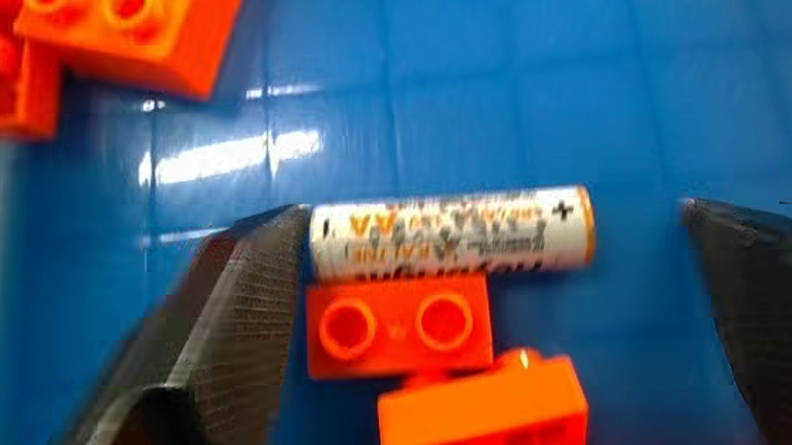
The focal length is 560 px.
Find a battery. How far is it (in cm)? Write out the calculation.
Pixel: (540, 230)
Opposite edges: (449, 197), (455, 272)
Size in the image = √((455 - 449)² + (272 - 197)²) = 75 px
Physical size ≈ 1.4 cm
Depth = focal length × physical size / size in the image = 560 × 1.4 / 75 = 10.5 cm
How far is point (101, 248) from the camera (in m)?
0.110
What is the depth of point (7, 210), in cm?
11.0
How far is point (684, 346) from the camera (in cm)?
10.1
